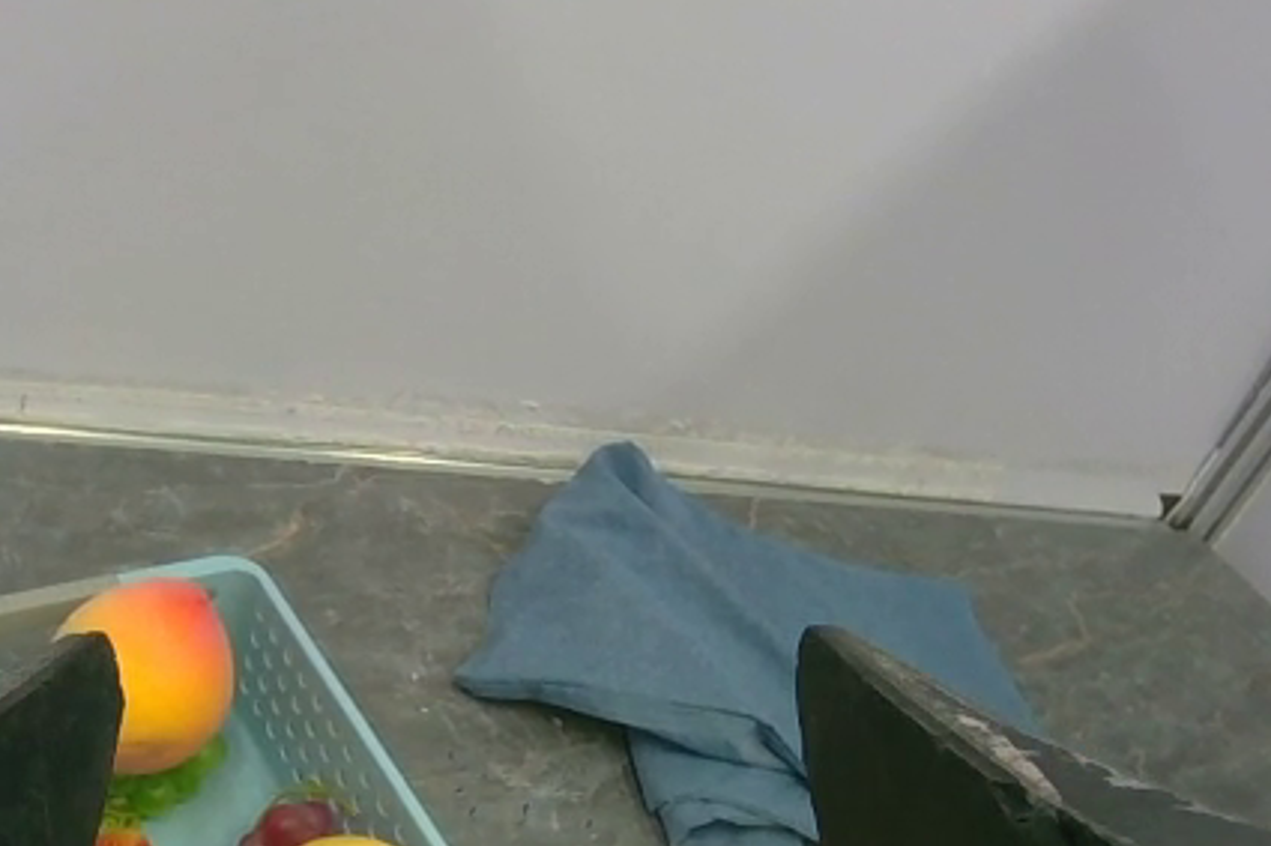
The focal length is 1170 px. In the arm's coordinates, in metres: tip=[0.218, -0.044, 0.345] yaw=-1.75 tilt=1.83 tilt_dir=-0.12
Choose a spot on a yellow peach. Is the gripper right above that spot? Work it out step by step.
Yellow peach: at (174, 665)
Where the gripper would land: below the image
Error right in the image ≈ -0.062 m
Error up in the image ≈ 0.225 m
Image right, in the arm's axes = (cos(yaw), sin(yaw)) = (cos(-1.75), sin(-1.75)) = (-0.178, -0.984)
Image up, in the arm's axes = (-sin(yaw), cos(yaw)) = (0.984, -0.178)
Move = error right × image right + error up × image up = -0.062 × (-0.178, -0.984) + 0.225 × (0.984, -0.178) = (0.232, 0.021) m
Goal = tip + move = (0.218, -0.044) + (0.232, 0.021) = (0.450, -0.023) m
Length of the move = √(0.232² + 0.021²) = 0.233 m
Lined up (within 0.02 m)? 0.233 ≥ 0.02, so no
